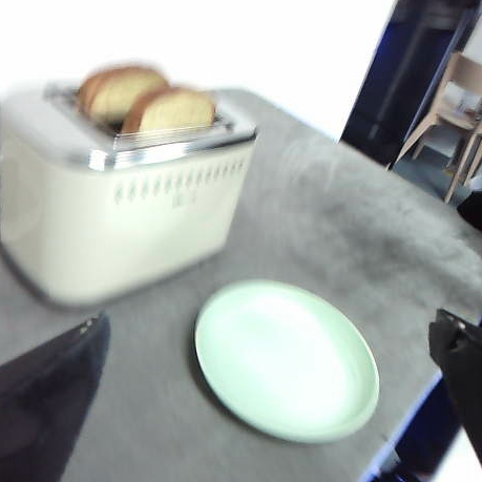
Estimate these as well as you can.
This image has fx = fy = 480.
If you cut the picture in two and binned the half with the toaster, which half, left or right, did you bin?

left

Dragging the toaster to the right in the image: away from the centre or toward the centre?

toward the centre

